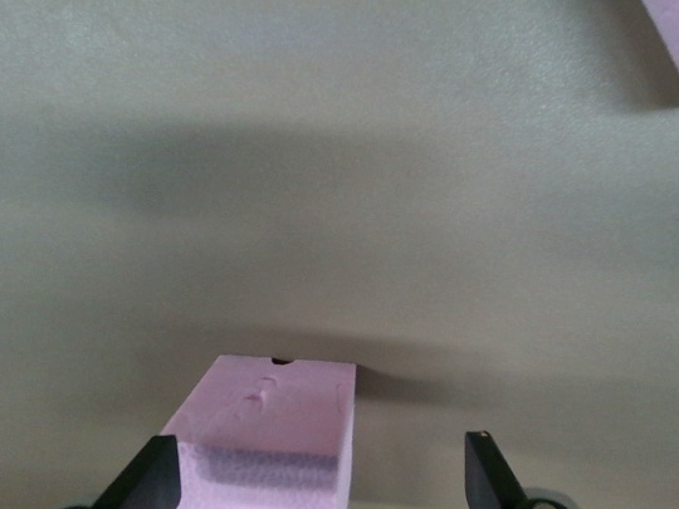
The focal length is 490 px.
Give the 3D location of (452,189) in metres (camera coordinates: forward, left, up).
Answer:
(0.183, -0.043, 0.025)

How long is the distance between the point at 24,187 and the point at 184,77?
3.32 inches

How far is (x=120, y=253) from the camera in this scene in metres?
0.21

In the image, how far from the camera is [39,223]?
0.681 ft

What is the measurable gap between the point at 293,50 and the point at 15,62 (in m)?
0.11

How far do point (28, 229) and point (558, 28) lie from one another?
0.22 m

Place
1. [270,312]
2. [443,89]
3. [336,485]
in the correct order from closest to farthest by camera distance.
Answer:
[336,485], [443,89], [270,312]

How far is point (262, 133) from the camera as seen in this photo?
0.610ft

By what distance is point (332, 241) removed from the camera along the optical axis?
195 mm

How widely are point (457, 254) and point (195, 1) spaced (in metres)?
0.13

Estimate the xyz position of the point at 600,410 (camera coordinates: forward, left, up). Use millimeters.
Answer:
(201, -111, -66)

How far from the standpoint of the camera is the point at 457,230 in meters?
0.19

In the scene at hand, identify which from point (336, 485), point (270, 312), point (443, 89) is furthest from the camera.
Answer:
point (270, 312)

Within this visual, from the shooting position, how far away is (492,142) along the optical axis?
0.580 ft

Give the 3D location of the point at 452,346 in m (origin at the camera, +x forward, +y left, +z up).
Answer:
(0.201, -0.047, -0.038)

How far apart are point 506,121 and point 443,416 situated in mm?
126

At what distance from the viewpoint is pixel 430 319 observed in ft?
0.65

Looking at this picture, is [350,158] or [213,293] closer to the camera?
[350,158]

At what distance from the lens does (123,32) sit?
0.18m

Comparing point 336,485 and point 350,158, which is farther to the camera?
point 350,158

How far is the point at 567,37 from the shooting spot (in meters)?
0.16

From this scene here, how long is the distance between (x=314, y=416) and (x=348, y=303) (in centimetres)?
4.9
